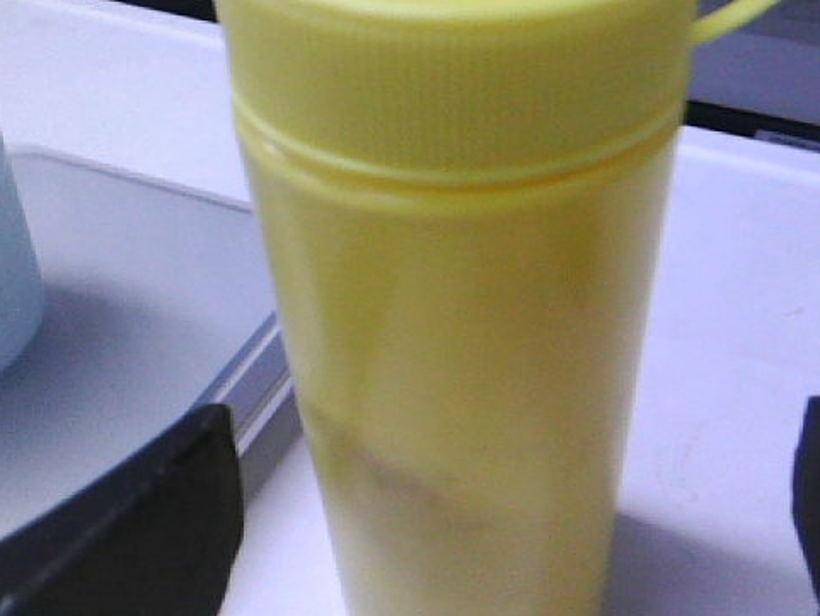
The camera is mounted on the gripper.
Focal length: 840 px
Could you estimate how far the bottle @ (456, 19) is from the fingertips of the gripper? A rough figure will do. 6 cm.
